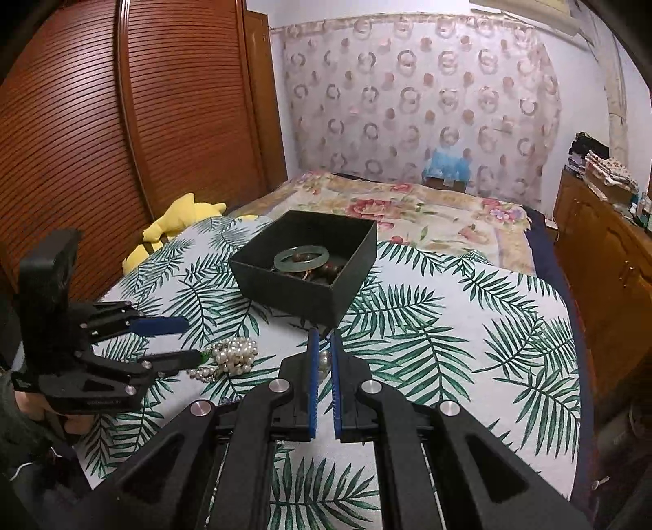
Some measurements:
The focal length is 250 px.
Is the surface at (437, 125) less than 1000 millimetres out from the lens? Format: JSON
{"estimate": false}

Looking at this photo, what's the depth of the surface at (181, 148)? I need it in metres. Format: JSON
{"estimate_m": 0.860}

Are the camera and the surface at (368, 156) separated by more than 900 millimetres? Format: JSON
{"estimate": true}

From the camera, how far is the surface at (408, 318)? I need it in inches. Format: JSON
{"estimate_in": 9.6}

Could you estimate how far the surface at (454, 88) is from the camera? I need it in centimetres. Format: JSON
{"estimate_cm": 128.2}

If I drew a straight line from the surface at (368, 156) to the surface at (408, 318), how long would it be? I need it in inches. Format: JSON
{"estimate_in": 79.7}

